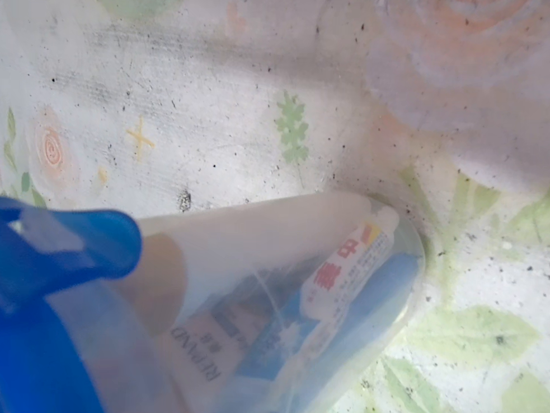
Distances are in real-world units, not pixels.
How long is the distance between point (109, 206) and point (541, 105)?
0.325 m

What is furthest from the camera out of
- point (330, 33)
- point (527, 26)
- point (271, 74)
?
point (271, 74)

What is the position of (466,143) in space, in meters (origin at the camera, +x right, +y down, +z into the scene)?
(0.082, -0.025, 0.149)

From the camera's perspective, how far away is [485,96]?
0.141 m

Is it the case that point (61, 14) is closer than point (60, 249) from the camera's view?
No

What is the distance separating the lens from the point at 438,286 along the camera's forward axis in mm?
165

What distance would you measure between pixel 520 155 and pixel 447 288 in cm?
6.5

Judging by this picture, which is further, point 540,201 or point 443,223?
point 443,223

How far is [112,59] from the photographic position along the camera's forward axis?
1.023 feet

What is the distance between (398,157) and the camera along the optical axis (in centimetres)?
17.0

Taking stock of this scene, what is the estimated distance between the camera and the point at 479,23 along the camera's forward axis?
0.457 feet

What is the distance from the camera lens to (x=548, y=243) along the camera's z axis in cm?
13.1

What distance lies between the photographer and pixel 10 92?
437 mm

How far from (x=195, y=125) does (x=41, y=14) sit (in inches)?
7.90

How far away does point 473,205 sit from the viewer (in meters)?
0.150

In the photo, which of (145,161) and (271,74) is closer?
(271,74)

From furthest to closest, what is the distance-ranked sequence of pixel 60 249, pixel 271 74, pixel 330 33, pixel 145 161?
pixel 145 161 > pixel 271 74 > pixel 330 33 > pixel 60 249

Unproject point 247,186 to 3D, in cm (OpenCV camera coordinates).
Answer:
(-1.4, -1.0, 24.1)

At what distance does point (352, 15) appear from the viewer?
0.580 ft

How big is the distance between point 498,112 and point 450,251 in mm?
60

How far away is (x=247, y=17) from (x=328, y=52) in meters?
0.058

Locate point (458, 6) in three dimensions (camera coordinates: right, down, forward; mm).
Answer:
(75, -76, 144)

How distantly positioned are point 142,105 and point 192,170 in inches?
2.49
